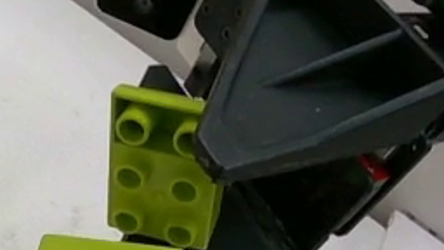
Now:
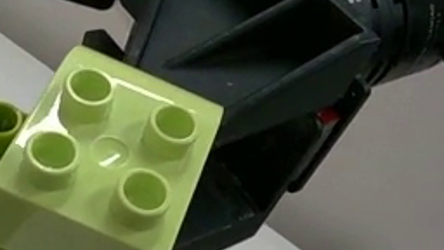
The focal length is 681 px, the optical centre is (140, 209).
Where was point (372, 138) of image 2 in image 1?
hidden
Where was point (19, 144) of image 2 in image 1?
moved
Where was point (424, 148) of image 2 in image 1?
out of view
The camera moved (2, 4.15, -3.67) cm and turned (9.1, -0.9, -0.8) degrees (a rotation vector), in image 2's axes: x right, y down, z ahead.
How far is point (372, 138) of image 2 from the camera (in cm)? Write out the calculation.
Same point in image 1: hidden, so can't triangulate
Estimated depth ≈ 72.5 cm
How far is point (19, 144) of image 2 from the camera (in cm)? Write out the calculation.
Same point in image 1: it moved, so can't triangulate
Estimated depth ≈ 11.8 cm
